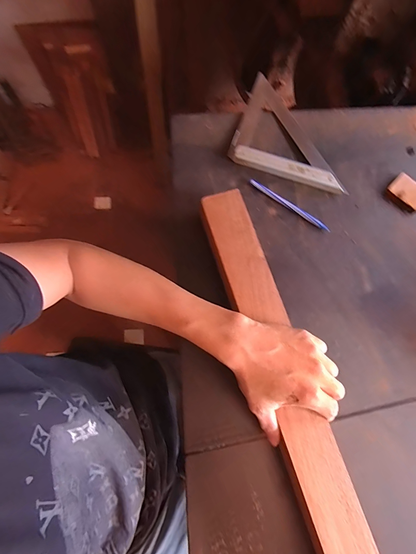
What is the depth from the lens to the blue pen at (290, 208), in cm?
46.8
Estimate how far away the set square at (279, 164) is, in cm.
49.8
